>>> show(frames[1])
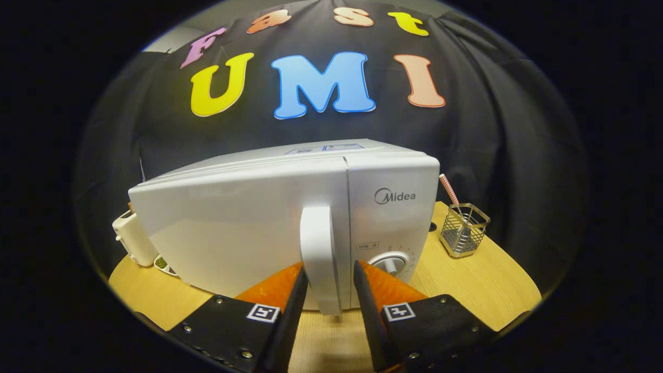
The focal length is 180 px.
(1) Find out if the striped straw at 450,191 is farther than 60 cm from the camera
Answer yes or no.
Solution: no
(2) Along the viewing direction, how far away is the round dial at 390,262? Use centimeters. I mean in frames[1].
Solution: 13.3 cm
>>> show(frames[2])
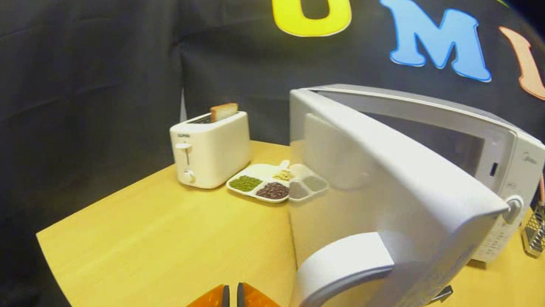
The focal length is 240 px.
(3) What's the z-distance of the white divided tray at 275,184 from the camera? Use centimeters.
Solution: 54.9 cm
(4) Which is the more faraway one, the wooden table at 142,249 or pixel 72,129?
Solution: pixel 72,129
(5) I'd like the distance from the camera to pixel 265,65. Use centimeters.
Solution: 85.1 cm
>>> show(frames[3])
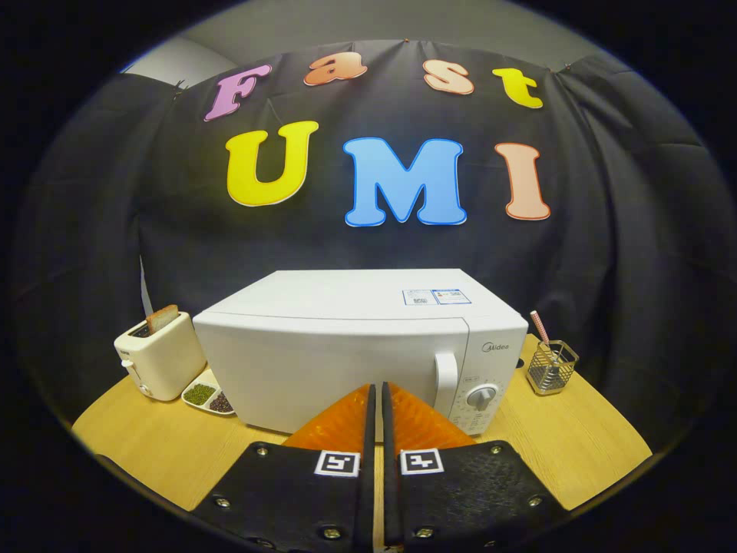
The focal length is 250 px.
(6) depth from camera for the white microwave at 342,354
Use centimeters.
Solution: 24.1 cm
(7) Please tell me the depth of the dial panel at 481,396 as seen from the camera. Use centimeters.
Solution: 24.6 cm
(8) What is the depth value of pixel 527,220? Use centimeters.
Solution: 64.1 cm
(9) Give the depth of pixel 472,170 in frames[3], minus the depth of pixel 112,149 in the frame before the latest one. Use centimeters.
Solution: -15.6 cm
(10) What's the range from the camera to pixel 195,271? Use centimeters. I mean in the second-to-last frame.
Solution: 29.9 cm
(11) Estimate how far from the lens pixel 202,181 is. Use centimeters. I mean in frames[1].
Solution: 11.7 cm
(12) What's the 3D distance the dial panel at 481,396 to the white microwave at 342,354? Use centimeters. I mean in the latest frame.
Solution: 17.8 cm
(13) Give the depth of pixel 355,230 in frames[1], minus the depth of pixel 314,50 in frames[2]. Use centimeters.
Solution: -62.9 cm
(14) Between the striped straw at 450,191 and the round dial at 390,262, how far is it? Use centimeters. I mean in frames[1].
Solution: 24.6 cm
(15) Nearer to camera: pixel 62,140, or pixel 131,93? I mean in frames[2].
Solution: pixel 62,140
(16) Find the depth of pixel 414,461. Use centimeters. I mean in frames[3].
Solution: 6.1 cm
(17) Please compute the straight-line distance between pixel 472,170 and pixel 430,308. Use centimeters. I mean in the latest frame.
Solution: 58.1 cm
